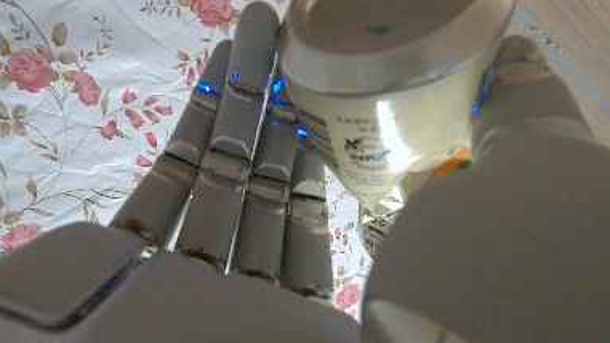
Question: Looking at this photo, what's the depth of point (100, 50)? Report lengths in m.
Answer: Roughly 0.45 meters

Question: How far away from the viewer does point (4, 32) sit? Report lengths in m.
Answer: Roughly 0.40 meters

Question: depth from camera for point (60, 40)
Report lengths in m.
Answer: Roughly 0.43 meters

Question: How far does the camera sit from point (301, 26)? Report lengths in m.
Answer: Roughly 0.11 meters

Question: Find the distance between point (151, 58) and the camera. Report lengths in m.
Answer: Roughly 0.48 meters

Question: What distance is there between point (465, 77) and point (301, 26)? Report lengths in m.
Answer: Roughly 0.05 meters

